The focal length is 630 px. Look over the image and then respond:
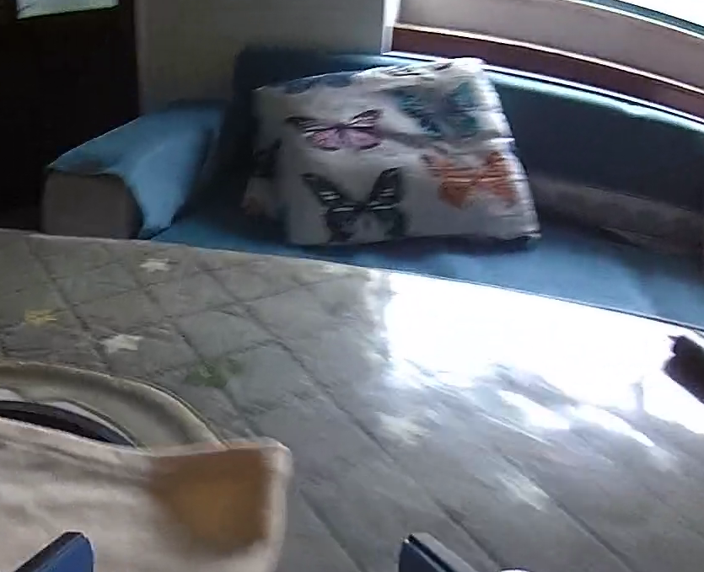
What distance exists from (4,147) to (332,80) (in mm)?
1480

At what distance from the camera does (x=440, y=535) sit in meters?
0.257

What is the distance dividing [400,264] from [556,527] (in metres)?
1.037

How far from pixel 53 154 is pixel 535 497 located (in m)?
2.318

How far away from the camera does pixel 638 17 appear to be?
209.1 centimetres

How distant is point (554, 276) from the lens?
1342mm

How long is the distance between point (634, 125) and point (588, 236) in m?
0.351

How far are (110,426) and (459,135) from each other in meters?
1.309

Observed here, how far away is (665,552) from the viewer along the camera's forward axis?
0.256 m

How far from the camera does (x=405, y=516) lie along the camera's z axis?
26.5cm

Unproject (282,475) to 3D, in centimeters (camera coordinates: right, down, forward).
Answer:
(-2.9, 8.1, 26.0)

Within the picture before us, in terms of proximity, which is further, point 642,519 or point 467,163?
point 467,163

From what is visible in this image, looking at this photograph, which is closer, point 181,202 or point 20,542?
point 20,542

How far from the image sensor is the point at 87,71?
2.040 m

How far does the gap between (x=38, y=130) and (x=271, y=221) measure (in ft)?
4.331

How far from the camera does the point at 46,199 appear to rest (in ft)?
3.879

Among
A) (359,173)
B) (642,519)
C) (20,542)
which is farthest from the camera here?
(359,173)

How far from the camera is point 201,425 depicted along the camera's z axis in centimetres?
30.7

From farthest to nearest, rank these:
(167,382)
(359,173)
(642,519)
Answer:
(359,173) > (167,382) > (642,519)

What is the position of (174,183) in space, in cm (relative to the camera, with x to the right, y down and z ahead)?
(-39.1, -24.0, 136.5)

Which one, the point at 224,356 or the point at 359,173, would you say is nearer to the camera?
the point at 224,356

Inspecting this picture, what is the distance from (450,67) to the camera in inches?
60.51

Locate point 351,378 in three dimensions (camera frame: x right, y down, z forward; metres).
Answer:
(0.000, 0.053, 0.358)
